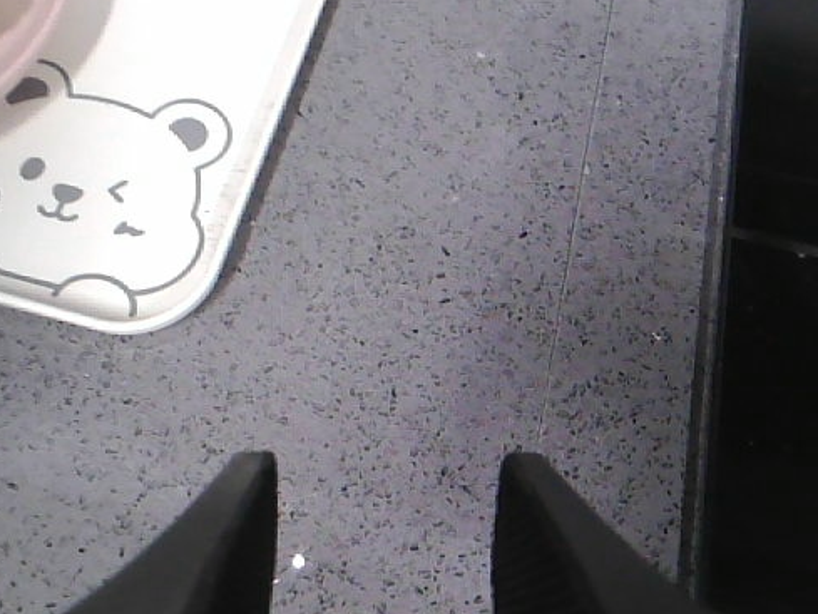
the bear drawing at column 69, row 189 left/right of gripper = left
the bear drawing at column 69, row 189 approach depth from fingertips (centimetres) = 22.4
